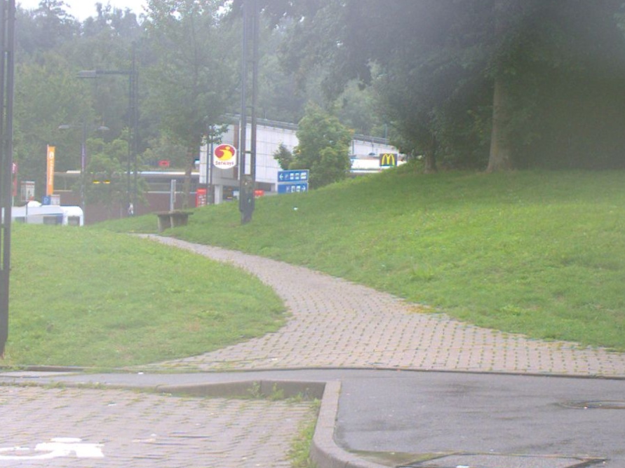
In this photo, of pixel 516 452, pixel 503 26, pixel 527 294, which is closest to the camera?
pixel 516 452

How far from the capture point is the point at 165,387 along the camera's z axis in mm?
19872

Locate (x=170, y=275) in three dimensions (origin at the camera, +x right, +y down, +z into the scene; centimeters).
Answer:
(-162, 47, 2753)

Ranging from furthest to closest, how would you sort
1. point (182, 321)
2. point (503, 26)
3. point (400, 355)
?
point (503, 26) → point (182, 321) → point (400, 355)

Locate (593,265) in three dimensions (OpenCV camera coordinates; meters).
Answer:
(3.38, 0.38, 29.15)

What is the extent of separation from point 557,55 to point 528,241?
1432 cm

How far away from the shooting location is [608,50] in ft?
180

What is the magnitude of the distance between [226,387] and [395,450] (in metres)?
4.95

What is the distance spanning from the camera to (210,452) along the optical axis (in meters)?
15.7

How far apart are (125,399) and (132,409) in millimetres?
881

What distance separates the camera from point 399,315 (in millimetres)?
26066

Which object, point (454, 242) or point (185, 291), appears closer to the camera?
point (185, 291)

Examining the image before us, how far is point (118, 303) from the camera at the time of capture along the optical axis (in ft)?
84.9

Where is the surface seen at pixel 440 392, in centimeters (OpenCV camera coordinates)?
(97, 119, 1821)

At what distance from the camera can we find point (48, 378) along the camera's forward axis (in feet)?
68.5

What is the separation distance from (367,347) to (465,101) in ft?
92.5

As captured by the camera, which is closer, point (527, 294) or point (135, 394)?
point (135, 394)

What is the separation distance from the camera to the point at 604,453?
46.2ft

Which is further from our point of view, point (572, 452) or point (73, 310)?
point (73, 310)

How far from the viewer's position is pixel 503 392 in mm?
18258

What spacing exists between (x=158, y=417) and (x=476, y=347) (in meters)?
5.37

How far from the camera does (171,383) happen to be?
20026 millimetres

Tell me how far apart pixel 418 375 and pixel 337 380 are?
4.84 feet
